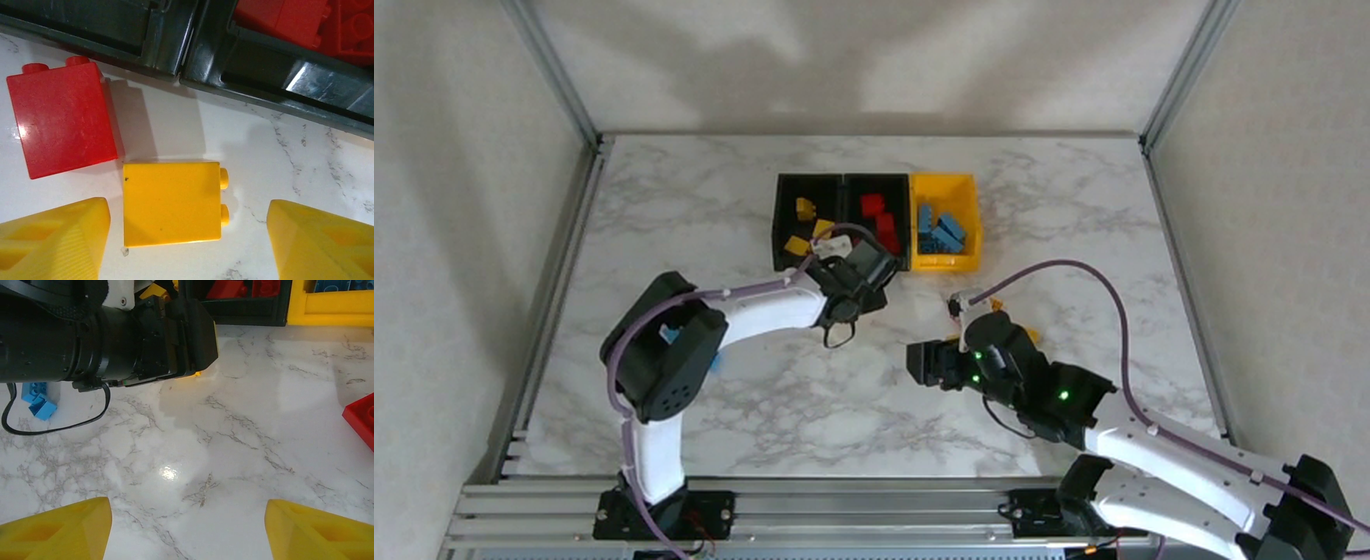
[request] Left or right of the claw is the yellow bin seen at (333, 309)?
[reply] right
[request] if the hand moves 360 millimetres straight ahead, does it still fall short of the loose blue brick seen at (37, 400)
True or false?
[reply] false
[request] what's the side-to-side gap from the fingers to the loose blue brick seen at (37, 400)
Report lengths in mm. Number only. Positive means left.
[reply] +253
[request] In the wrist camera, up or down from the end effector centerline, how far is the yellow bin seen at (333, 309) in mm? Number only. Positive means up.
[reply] +79
